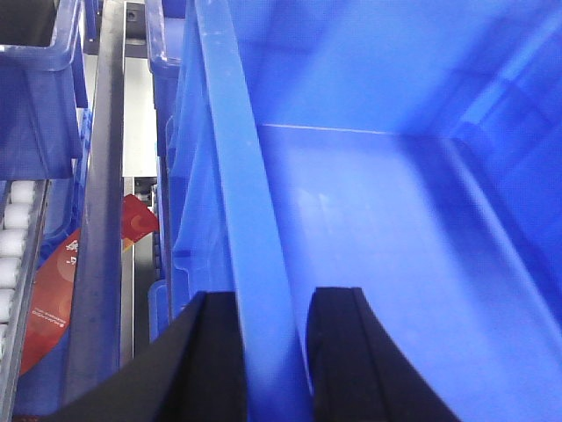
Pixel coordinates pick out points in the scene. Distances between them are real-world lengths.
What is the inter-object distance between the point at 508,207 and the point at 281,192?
0.22m

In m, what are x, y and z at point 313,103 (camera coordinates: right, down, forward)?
(0.038, -0.074, 0.365)

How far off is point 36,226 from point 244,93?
42.1 cm

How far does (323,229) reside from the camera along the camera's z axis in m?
0.33

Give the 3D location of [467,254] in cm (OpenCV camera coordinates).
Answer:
(16.3, 5.3, 35.6)

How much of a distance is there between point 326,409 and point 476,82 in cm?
37.8

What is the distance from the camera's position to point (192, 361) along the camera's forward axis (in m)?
0.09

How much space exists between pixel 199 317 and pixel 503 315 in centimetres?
30.5

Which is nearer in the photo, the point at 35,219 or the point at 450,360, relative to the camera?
the point at 450,360

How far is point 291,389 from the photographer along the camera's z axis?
0.337 feet

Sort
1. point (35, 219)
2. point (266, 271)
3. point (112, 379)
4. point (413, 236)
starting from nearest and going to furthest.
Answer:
point (112, 379) → point (266, 271) → point (413, 236) → point (35, 219)

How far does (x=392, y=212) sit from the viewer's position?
362 mm

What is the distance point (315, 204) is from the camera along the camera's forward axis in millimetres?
344

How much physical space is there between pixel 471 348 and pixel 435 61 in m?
0.22

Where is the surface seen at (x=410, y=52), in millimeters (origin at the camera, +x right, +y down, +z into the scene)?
(110, -107, 336)

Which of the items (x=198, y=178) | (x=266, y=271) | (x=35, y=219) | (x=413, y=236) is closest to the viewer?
(x=266, y=271)

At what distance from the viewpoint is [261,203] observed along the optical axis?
11.5 cm

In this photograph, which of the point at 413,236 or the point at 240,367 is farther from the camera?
the point at 413,236

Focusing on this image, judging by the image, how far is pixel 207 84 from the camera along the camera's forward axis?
15.2 centimetres

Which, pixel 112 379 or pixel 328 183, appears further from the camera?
pixel 328 183

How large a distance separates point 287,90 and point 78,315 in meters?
0.25

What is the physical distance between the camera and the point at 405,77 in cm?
36.0

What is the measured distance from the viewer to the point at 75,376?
0.32 m
